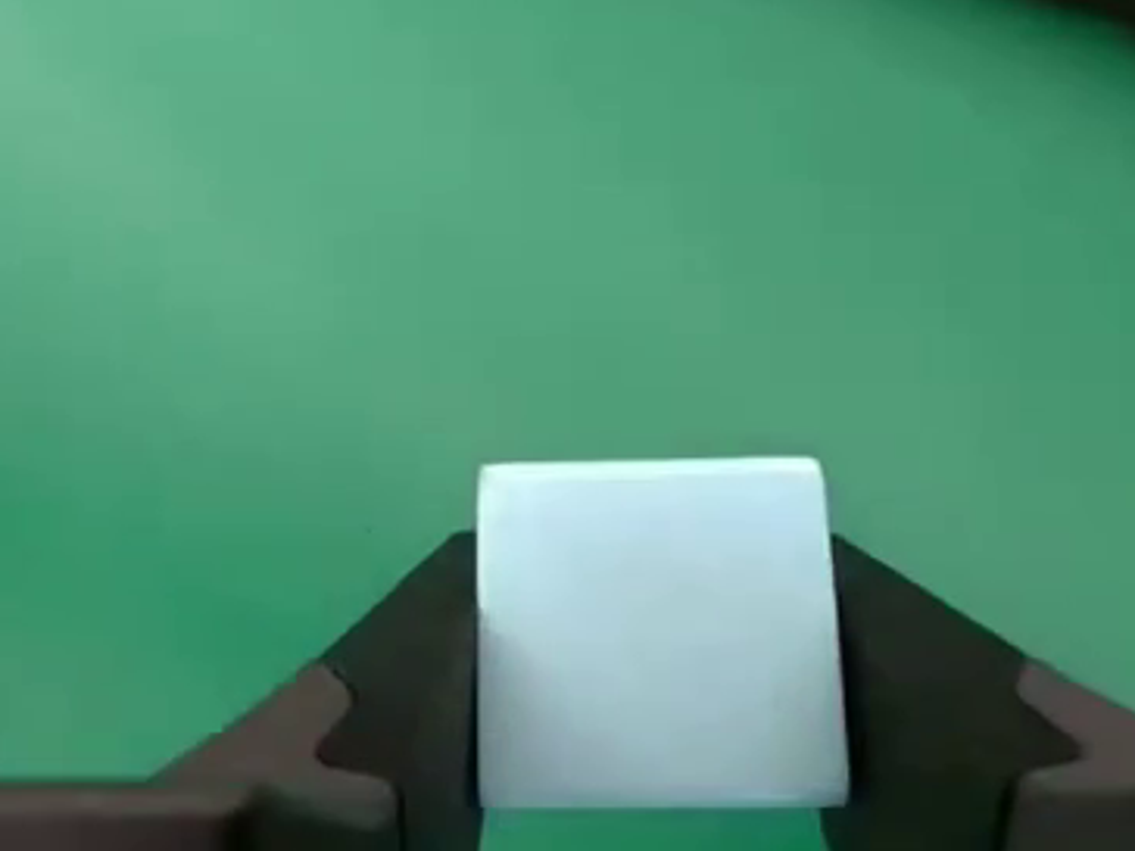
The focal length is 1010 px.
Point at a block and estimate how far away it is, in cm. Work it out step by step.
Position in the image: (656, 562)
Opposite edges: (659, 463), (663, 806)
Apparent size = sqrt((663 - 659)^2 + (806 - 463)^2) = 343 px
Actual size: about 3.0 cm
Depth = focal length * actual size / apparent size = 1010 * 3.0 / 343 = 8.8 cm
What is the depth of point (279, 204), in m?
0.23
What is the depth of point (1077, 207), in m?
0.16
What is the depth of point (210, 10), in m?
0.25
